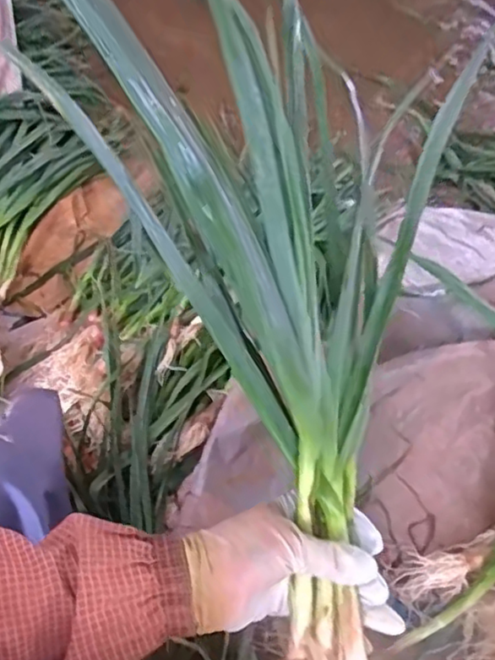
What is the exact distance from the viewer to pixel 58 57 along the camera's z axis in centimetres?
134.3

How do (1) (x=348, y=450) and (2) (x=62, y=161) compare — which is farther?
(2) (x=62, y=161)

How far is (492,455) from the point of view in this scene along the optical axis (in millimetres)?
612

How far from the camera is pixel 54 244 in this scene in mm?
1161

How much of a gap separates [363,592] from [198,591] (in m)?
0.110

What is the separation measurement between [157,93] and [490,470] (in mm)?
449

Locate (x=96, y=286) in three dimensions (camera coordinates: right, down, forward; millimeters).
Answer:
(-228, -62, 935)

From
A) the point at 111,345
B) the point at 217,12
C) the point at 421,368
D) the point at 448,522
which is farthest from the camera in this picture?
the point at 111,345

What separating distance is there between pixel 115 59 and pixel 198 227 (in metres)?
0.170

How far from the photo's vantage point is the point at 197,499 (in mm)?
555

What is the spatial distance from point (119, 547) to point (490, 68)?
6.485 feet

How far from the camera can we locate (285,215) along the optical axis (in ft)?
1.304

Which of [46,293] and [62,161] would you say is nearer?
[46,293]

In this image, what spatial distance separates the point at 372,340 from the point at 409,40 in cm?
191.4

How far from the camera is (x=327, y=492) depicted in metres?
0.405

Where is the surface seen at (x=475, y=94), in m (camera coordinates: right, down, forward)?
(0.594, -0.617, 1.993)

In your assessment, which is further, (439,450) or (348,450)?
(439,450)

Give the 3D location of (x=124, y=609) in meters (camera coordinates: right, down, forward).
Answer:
(-0.069, 0.158, 0.330)

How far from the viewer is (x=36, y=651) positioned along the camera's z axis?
325 millimetres

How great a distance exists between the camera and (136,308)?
2.800 feet

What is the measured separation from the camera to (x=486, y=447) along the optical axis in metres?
0.614

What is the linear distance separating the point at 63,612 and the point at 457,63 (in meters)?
1.960

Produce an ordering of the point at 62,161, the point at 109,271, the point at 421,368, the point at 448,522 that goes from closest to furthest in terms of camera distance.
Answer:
the point at 448,522, the point at 421,368, the point at 109,271, the point at 62,161
